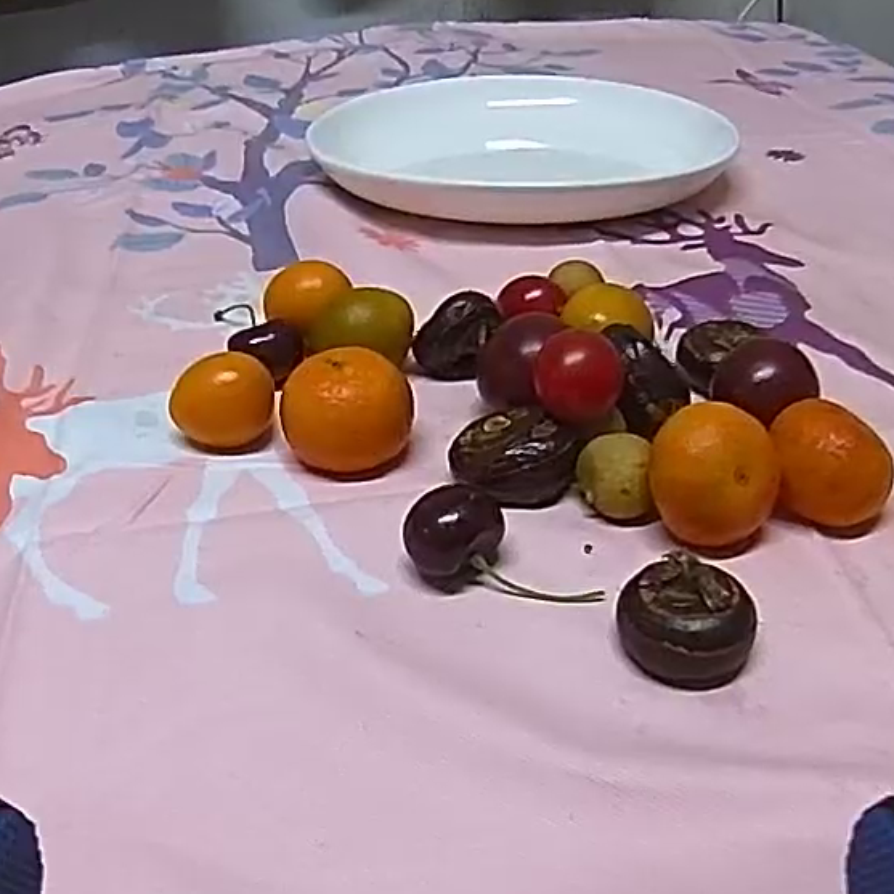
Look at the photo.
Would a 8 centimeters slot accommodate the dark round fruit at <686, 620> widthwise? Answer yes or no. Yes.
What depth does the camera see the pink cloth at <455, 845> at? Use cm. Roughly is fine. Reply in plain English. The pink cloth at <455, 845> sits 22 centimeters from the camera.
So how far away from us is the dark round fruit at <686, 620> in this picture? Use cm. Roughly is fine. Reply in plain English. Along the camera's viewing axis, the dark round fruit at <686, 620> is 25 centimeters out.
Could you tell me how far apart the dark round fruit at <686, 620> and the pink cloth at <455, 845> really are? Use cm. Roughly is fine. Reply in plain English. The straight-line distance between the dark round fruit at <686, 620> and the pink cloth at <455, 845> is 8 centimeters.
